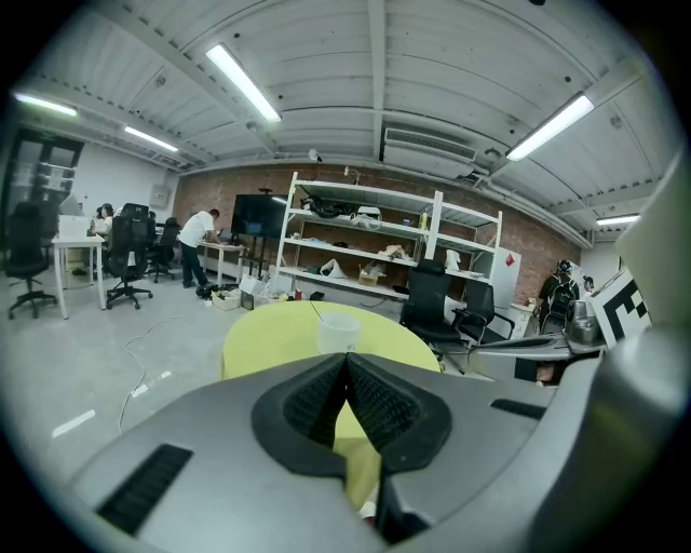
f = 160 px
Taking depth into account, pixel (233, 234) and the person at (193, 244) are 0.9 m apart.
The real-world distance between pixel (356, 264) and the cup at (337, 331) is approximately 2.6 m.
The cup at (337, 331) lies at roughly 0.4 m from the camera.
